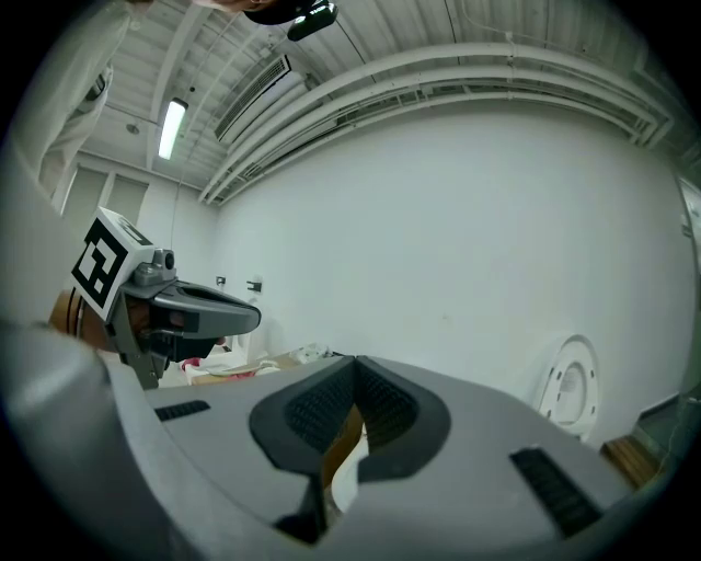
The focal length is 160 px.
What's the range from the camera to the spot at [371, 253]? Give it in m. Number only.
1.029
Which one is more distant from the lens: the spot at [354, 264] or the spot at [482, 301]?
spot at [354, 264]
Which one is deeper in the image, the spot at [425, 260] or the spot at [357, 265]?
spot at [357, 265]
